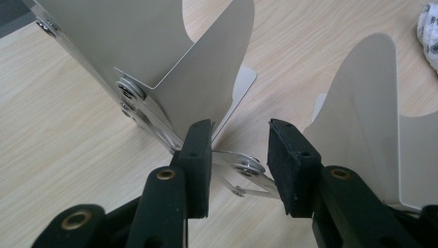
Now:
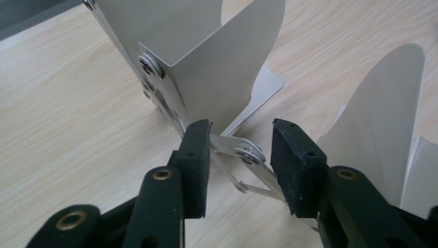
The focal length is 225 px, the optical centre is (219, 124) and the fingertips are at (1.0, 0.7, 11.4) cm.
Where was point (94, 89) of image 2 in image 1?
[64, 105]
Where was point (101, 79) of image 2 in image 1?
[71, 94]
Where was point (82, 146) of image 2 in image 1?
[54, 165]
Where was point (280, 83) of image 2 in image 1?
[254, 75]
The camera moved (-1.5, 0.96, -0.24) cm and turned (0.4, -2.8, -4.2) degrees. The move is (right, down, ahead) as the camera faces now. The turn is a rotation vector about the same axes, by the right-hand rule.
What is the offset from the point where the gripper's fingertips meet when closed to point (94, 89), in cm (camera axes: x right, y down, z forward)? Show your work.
Same point in image 1: (64, 105)
Lens distortion: small
Without the rotation = (64, 105) rotated by (-0.4, 2.8, 4.2) degrees = (81, 97)
Shift in x = 81 − 94 = -13 px
Pixels from centre = 81 − 219 = -138 px
Depth = (focal length × move right − pixels from centre × move ahead) / shift = (225 × (-1.5) − (-138) × (-0.24)) / (-13) = (-337.5 − 33.12) / (-13) = -370.62 / (-13) = 28.5 cm
Right of the camera = (x − centre x) × depth / focal length = (94 − 219) × 28.5 / 225 = -15.8 cm
Down from the camera = (y − centre y) × depth / focal length = (89 − 124) × 28.5 / 225 = -4.4 cm
Offset = (right, down, depth) − fingertips = (-15.8, -4.4, 28.5) − (1.0, 0.7, 11.4) = (-16.8, -5.1, 17.1) cm
If I closed now, would that point be between the fingertips? no
